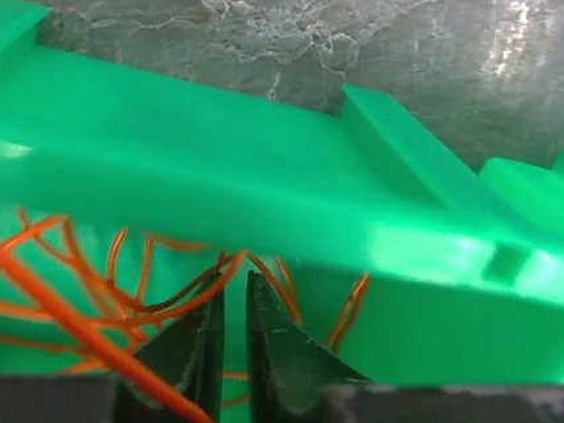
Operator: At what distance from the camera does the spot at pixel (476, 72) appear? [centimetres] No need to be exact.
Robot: The camera is 15 centimetres from the spot at pixel (476, 72).
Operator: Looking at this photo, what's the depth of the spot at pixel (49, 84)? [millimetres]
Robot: 96 millimetres or so.
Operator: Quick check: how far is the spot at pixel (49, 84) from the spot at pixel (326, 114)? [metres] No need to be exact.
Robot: Looks like 0.08 metres.
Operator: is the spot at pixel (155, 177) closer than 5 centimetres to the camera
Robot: no
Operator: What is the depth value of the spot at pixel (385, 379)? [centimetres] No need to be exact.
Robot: It's 15 centimetres away.
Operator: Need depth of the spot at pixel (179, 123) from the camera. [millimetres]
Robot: Depth: 99 millimetres.
